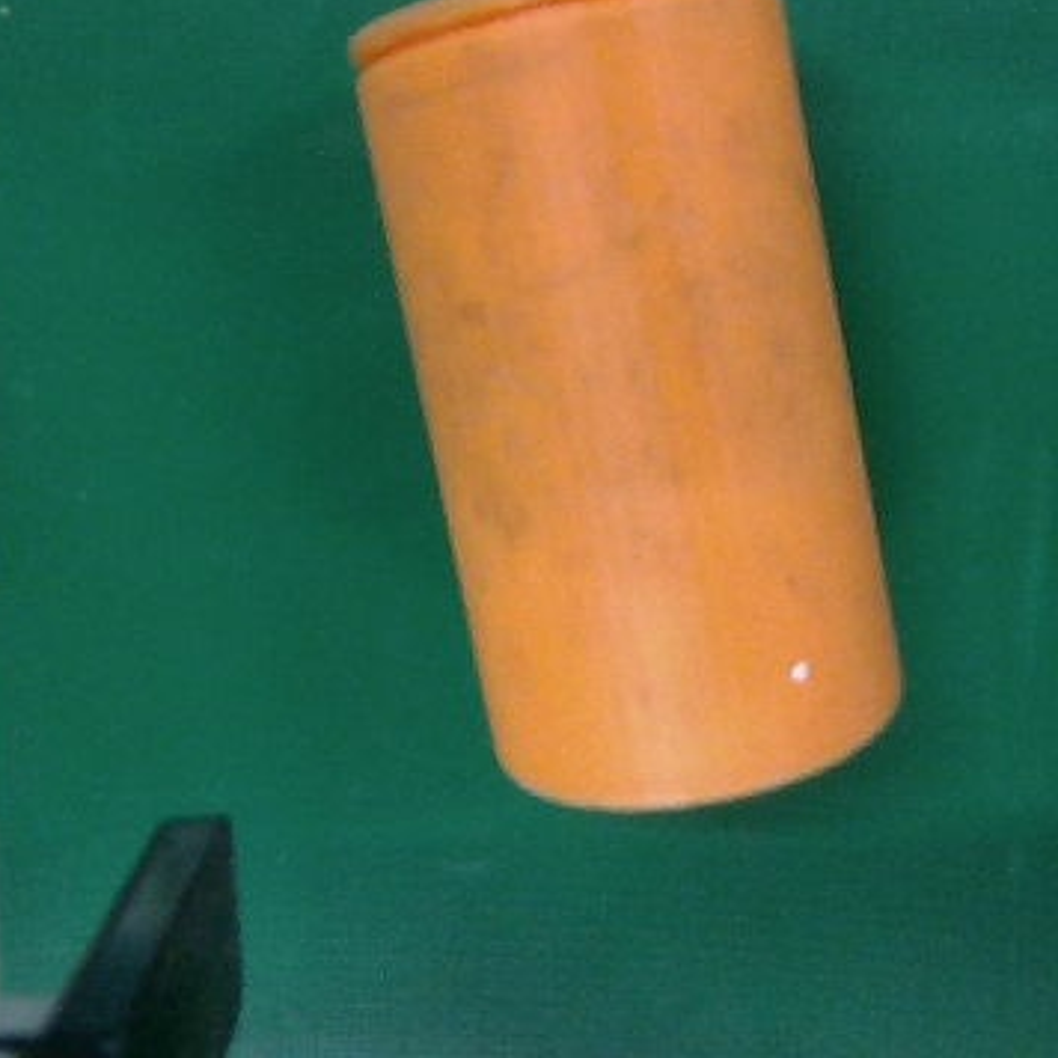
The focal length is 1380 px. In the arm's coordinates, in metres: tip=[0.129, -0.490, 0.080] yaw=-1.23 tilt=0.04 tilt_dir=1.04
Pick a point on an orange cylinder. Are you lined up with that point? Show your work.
Orange cylinder: pixel (628, 375)
Where the gripper would land: (639, 781)
Gap right in the picture ≈ -0.002 m
Gap up in the picture ≈ 0.057 m
Picture right, in the arm's axes = (cos(yaw), sin(yaw)) = (cos(-1.23), sin(-1.23)) = (0.334, -0.942)
Picture up, in the arm's axes = (-sin(yaw), cos(yaw)) = (0.942, 0.334)
Move = gap right × picture right + gap up × picture up = -0.002 × (0.334, -0.942) + 0.057 × (0.942, 0.334) = (0.053, 0.021) m
New position = tip + move = (0.129, -0.490) + (0.053, 0.021) = (0.182, -0.469) m
Length of the move = √(0.053² + 0.021²) = 0.057 m
Lined up (within 0.02 m)? 0.057 ≥ 0.02, so no
